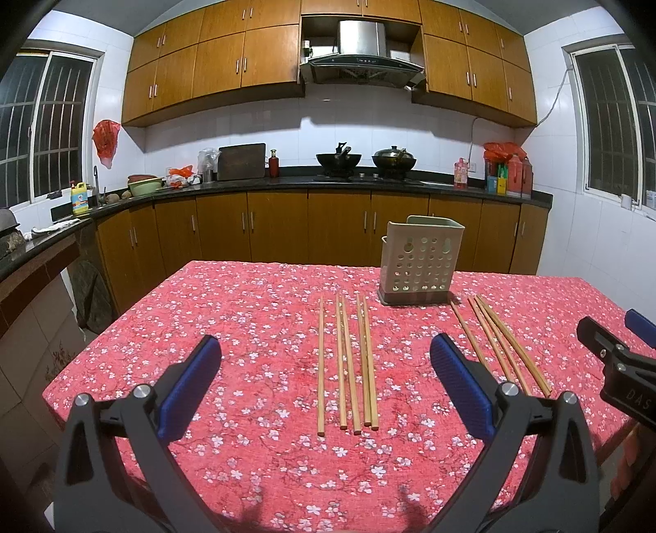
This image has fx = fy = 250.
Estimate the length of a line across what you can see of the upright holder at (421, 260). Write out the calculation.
Real size ≈ 16.0 cm
Edge pixels: (418, 305), (424, 215)
Size in pixels = √((424 - 418)² + (305 - 215)²) = 90 px
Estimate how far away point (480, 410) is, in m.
0.07
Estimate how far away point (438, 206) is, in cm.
147.7
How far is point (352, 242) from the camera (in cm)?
157.6
